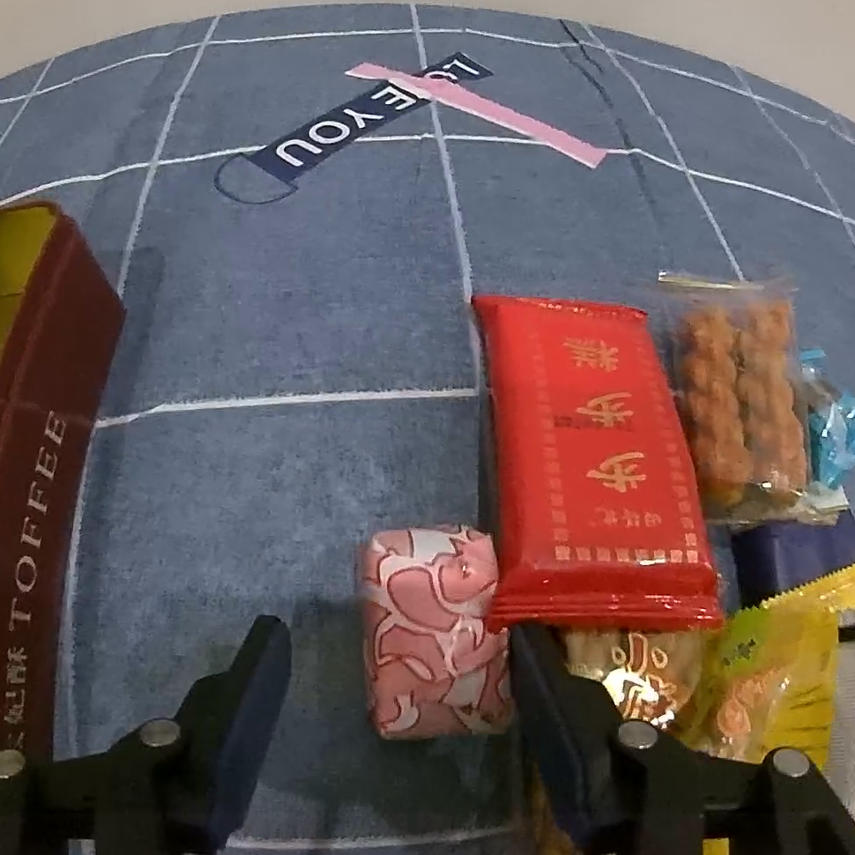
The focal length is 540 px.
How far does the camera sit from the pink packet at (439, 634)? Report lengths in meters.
0.115 meters
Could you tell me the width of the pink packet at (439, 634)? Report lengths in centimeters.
3.0 centimeters
